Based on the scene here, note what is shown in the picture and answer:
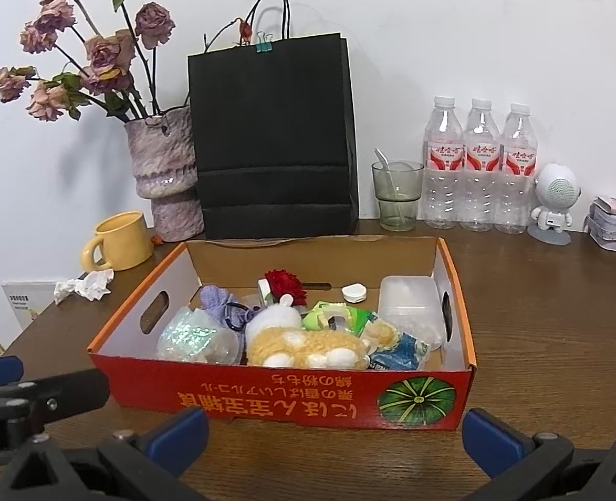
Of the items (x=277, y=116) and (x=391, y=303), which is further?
(x=277, y=116)

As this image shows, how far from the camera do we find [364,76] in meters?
0.62

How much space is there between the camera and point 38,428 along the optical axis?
0.11 metres

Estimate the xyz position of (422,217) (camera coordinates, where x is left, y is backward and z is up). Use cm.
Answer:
(-19.8, -66.1, 6.1)

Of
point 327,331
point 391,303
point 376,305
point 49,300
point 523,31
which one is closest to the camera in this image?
point 327,331

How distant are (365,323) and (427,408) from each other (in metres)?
0.13

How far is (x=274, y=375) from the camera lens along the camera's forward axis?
273 millimetres

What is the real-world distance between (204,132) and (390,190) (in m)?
0.32

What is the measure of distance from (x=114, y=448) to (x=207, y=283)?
467 mm

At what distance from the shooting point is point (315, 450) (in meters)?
0.28

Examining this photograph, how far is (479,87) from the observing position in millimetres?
578

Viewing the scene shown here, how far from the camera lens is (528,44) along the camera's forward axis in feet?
1.70

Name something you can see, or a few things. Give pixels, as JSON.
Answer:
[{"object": "clear plastic tub", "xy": [409, 301]}]

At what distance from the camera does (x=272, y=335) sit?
32.4 cm

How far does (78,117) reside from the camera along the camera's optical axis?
0.57 meters

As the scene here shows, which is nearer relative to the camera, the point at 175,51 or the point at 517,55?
the point at 517,55

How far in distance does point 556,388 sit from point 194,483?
0.34 m

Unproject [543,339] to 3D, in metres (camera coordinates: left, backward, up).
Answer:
(-0.260, -0.366, -0.091)
